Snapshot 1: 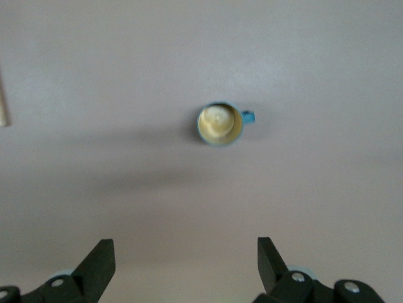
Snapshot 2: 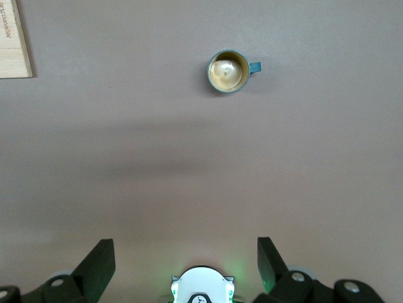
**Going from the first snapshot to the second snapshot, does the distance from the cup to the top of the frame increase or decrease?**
decrease

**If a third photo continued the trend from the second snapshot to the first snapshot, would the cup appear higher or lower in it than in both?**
lower

